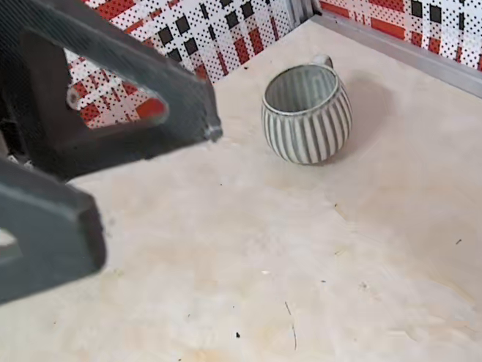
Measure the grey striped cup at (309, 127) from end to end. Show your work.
True span ≈ 11.5 cm
Opposite edges: (294, 66), (318, 164)
Span in pixels = √((318 − 294)² + (164 − 66)²) = 101 px
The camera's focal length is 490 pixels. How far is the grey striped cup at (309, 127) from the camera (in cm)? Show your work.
Distance from the camera = focal length × true span / span in pixels = 490 × 11.5 / 101 = 55.8 cm
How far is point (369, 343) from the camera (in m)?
0.42
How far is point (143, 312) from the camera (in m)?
0.50
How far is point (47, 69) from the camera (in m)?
0.16
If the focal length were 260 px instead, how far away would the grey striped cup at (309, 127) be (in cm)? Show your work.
Distance from the camera = focal length × true span / span in pixels = 260 × 11.5 / 101 = 29.6 cm
